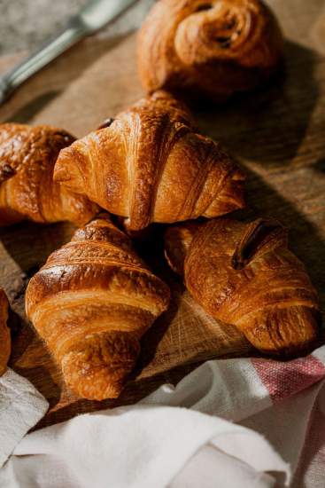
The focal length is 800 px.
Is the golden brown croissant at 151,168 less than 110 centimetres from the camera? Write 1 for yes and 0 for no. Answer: 1
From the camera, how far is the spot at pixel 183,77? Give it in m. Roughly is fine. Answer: The spot at pixel 183,77 sits about 0.67 metres away.
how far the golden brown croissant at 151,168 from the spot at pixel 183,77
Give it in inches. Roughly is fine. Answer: Around 7 inches.
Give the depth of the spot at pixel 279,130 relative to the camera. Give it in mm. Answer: Roughly 667 millimetres from the viewpoint.
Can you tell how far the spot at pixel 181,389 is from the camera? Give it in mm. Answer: I'd estimate 496 millimetres.
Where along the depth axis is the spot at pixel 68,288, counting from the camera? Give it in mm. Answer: It's roughly 496 millimetres from the lens.
